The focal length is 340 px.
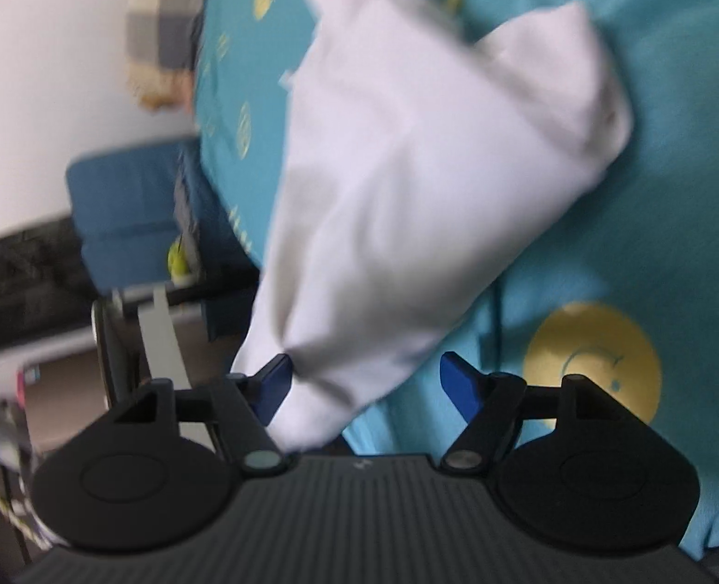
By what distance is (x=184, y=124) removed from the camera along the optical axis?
1128mm

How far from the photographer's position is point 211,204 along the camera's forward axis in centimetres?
100.4

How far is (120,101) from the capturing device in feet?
2.921

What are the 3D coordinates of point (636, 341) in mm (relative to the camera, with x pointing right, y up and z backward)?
(105, -20, -99)

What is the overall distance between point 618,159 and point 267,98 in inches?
14.51

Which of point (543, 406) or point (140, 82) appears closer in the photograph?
point (543, 406)

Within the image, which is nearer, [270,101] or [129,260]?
[270,101]

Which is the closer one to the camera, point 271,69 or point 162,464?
point 162,464

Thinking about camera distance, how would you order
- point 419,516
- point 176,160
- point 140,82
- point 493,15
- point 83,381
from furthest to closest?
point 83,381, point 176,160, point 140,82, point 493,15, point 419,516

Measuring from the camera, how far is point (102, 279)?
4.307 ft

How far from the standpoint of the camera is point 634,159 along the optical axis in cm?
8.3

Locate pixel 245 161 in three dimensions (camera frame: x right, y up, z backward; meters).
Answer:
(-0.169, 0.191, -0.462)

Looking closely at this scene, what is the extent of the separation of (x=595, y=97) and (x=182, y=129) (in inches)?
57.07

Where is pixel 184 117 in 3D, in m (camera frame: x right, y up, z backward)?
(-0.696, 0.680, -1.095)

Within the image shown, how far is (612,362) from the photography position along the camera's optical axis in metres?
0.109

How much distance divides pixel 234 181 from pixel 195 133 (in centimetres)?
92.6

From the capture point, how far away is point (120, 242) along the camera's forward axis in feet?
4.033

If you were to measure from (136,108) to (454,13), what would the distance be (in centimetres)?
133.7

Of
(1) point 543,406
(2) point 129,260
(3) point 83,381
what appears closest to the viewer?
(1) point 543,406

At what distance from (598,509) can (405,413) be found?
0.226 m

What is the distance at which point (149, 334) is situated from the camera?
2.411 feet

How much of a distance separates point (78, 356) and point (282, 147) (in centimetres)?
222.2

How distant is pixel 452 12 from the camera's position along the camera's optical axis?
11.9cm
